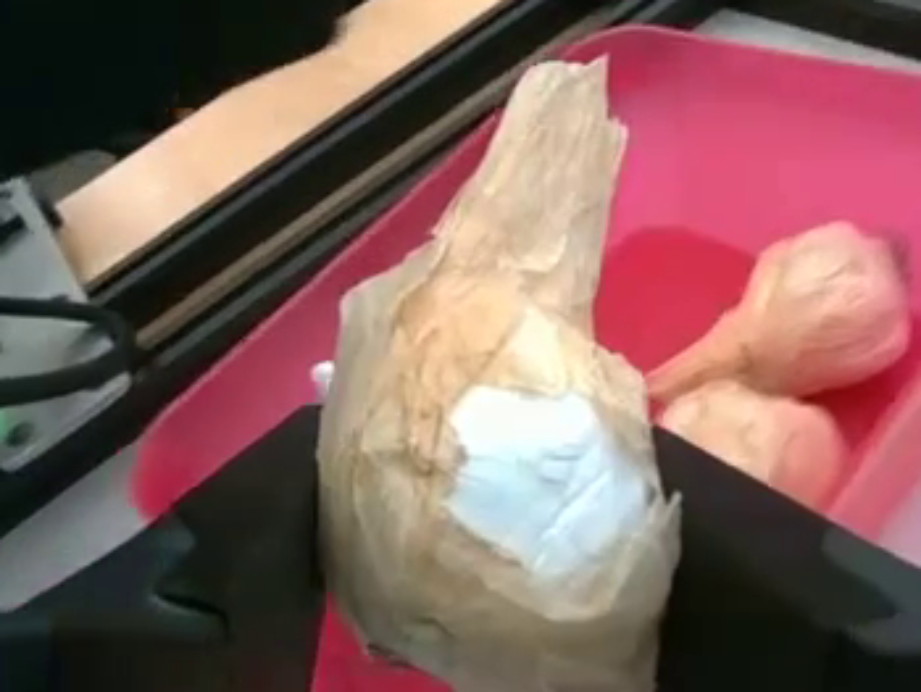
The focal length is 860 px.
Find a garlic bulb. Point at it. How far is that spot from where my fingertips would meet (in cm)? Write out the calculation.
Where the fingertips would meet: at (477, 436), depth ≈ 10.9 cm
Garlic bulb: at (814, 335), depth ≈ 19.5 cm
Ahead = object depth − fingertip depth = 19.5 − 10.9 = 8.6 cm
Right of the fingertips ≈ 8.5 cm
Down from the fingertips ≈ -0.8 cm
Distance = √(ahead² + right² + down²) = √(8.6² + 8.5² + (-0.8)²) = 12.1 cm
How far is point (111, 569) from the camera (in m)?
0.07
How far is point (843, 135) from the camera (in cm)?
21.0
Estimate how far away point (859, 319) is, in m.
0.19
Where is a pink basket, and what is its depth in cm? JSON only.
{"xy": [785, 143], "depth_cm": 22.5}
